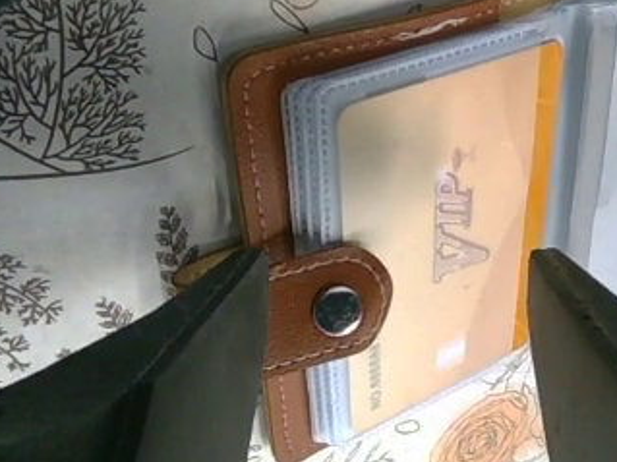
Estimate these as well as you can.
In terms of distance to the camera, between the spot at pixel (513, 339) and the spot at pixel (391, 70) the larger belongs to the spot at pixel (513, 339).
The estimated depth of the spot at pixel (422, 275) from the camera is 17.7 cm.
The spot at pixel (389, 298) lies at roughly 16.9 cm from the camera.
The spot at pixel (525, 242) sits 18.8 cm from the camera.
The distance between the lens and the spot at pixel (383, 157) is 15.5 cm.
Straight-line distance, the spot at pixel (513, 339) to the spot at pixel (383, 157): 7.7 cm.
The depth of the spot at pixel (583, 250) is 19.7 cm.
